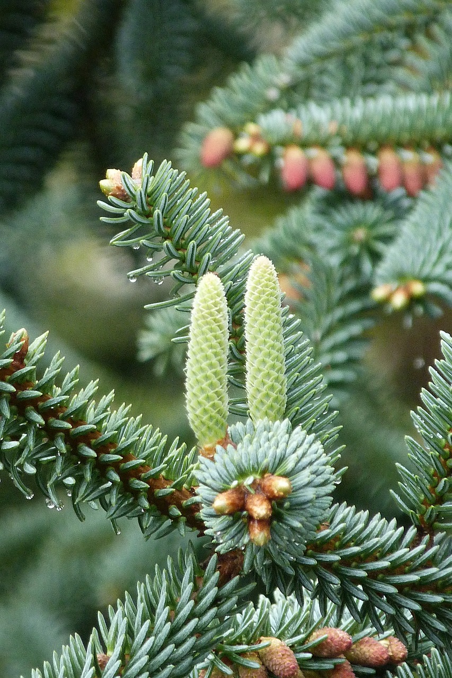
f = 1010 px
How far away does the spot at (x=410, y=287) sit from the point where this was shot? Give it in cm. Answer in JSON. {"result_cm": 37.9}
How far away does the conifer branch near (x=197, y=254) sit from the point where this was shot? Give it in cm. Answer in JSON. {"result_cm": 28.0}
How far away does the spot at (x=371, y=533) sit from the point where this was shot? Give it in cm. Answer in JSON. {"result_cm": 25.5}
How far away does the spot at (x=132, y=430) sit from the point where this was shot? Give it in cm. Answer in JSON. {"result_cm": 25.7}
How far away does the spot at (x=281, y=496) sit from the point where this was shot? Give it in cm. Answer in JSON. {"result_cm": 22.2}
